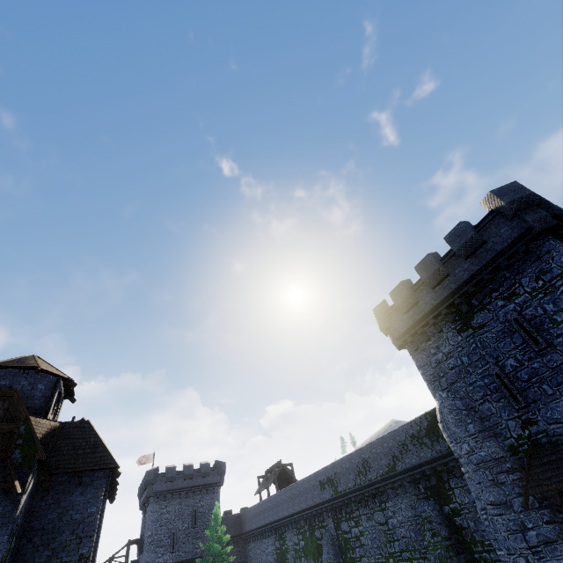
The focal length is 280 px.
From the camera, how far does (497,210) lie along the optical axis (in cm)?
1480

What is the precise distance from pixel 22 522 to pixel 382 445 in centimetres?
2226

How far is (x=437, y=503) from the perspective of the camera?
18609 millimetres

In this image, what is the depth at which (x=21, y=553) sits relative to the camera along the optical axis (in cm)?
1224

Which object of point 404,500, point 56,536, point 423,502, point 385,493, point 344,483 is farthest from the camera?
point 344,483

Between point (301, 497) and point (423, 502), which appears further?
point (301, 497)

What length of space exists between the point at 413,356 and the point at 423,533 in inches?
446

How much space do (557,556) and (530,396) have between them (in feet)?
18.8

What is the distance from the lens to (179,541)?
37906 mm

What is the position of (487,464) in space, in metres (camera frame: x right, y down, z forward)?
(9.81, 8.68, 13.39)

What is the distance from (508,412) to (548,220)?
9246 millimetres

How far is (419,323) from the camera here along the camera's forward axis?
18.0 metres

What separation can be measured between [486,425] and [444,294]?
275 inches

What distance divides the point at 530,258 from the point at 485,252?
195 centimetres

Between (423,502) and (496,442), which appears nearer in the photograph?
(496,442)

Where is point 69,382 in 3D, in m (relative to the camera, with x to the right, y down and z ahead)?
(-14.27, 6.76, 18.91)

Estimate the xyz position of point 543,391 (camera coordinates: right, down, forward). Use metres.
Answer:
(11.56, 4.84, 12.43)

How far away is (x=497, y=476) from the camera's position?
1294cm

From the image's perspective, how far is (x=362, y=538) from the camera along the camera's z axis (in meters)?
23.5

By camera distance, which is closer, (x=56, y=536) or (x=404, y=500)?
(x=56, y=536)

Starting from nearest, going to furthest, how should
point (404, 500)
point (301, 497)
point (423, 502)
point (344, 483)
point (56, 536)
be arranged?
point (56, 536)
point (423, 502)
point (404, 500)
point (344, 483)
point (301, 497)

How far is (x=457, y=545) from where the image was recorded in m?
17.0

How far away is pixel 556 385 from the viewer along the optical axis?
12.1m
